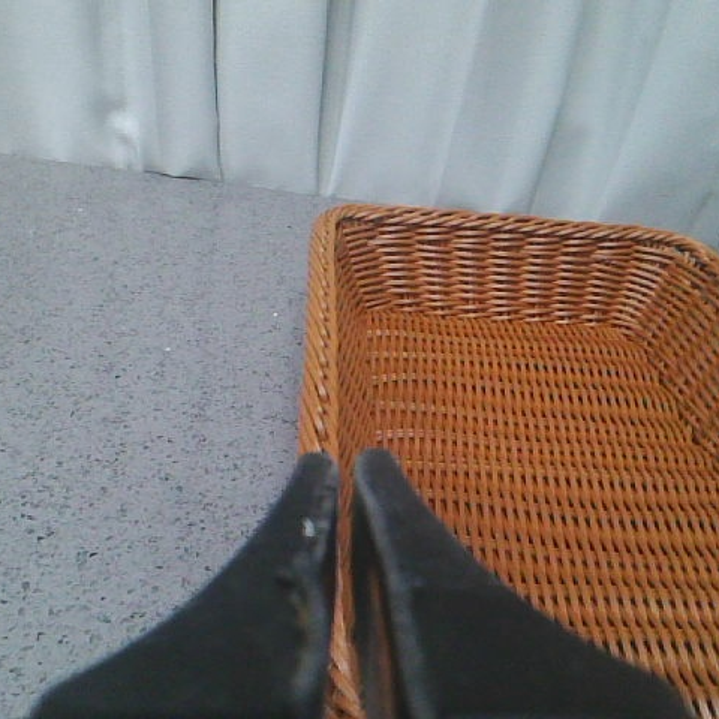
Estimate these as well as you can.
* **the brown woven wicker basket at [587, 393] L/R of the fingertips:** Right.
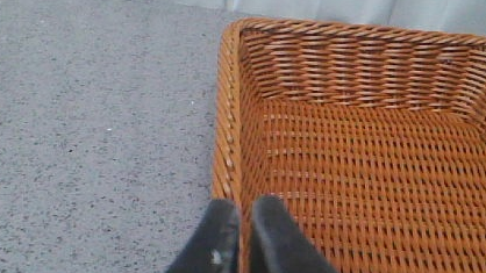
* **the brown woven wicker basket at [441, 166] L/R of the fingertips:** Right.
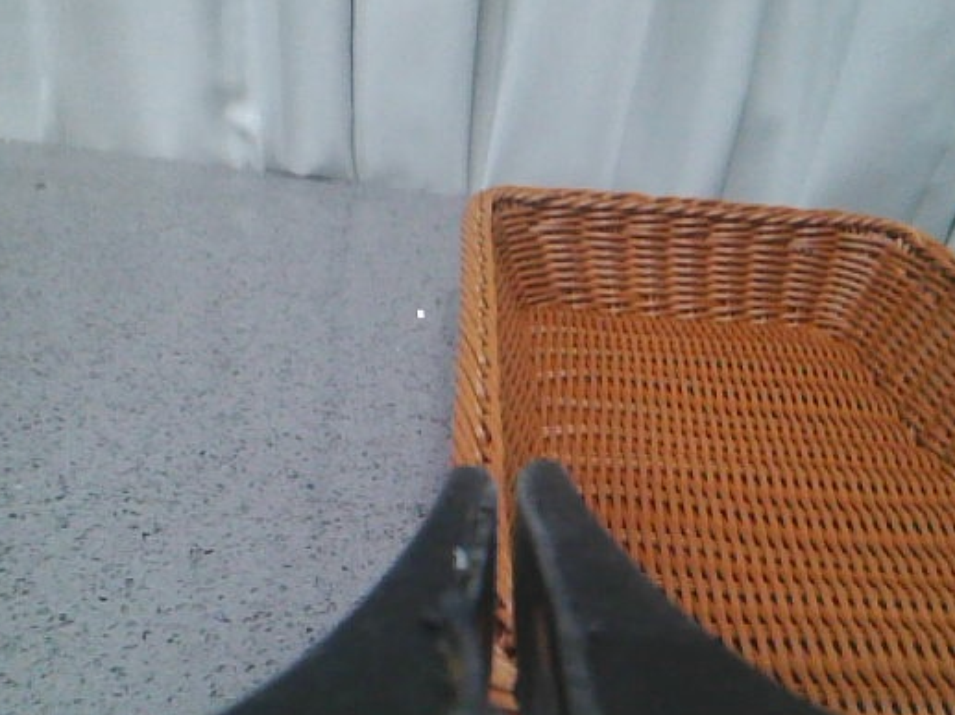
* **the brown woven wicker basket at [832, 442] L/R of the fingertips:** Right.
